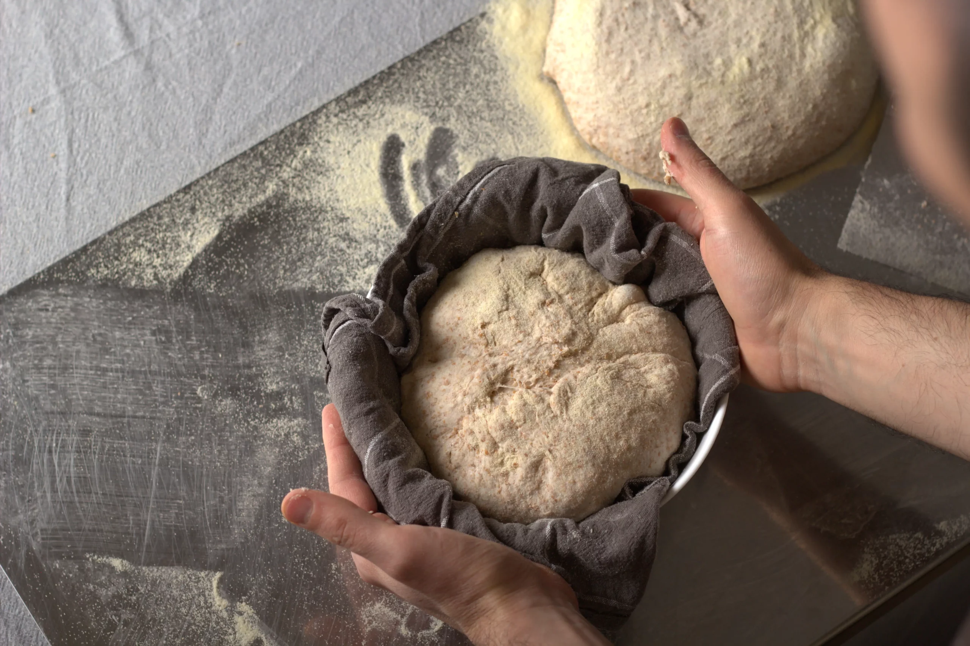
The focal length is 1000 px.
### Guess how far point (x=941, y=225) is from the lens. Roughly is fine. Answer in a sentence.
Seen from the camera, point (x=941, y=225) lies at a depth of 618 mm.

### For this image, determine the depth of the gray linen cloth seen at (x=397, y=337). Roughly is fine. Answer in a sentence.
The gray linen cloth seen at (x=397, y=337) lies at roughly 490 mm from the camera.

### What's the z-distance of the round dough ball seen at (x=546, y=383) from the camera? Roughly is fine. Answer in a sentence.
The estimated depth of the round dough ball seen at (x=546, y=383) from the camera is 485 mm.

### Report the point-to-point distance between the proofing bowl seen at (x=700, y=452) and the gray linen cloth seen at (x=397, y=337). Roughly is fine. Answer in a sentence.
The direct distance between the proofing bowl seen at (x=700, y=452) and the gray linen cloth seen at (x=397, y=337) works out to 156 mm.

